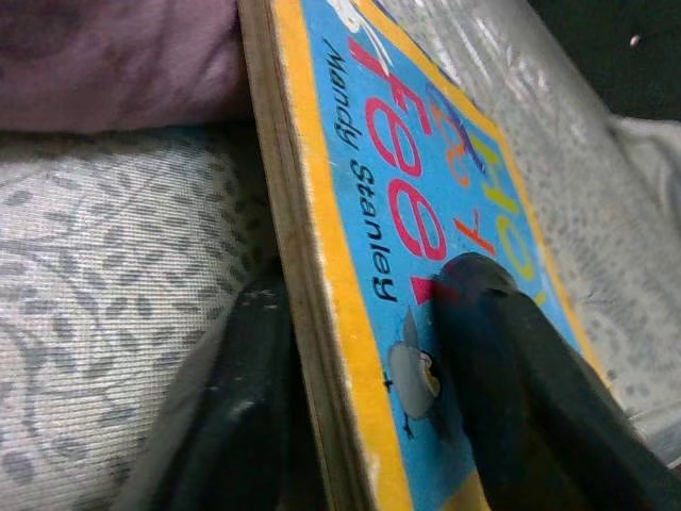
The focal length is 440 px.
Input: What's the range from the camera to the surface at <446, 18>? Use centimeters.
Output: 34.0 cm.
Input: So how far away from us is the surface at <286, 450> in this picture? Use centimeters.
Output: 7.3 cm.
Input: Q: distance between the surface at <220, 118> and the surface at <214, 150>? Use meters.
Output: 0.010 m.
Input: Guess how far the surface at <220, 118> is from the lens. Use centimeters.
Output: 10.7 cm.
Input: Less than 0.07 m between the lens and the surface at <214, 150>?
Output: No.
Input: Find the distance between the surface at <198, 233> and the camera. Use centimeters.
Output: 9.9 cm.
